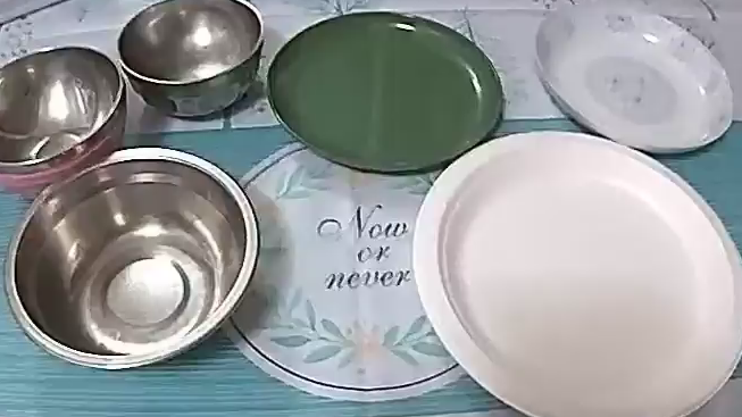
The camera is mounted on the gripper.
> A crop window starts centred on the image; to move it farther from the patterned white plate at x=624, y=72, should it slide left or right?
left
> If the patterned white plate at x=624, y=72 were knocked straight sideways toward the closer of the photo's left and right edges, which edge would it head for, right or left?
right
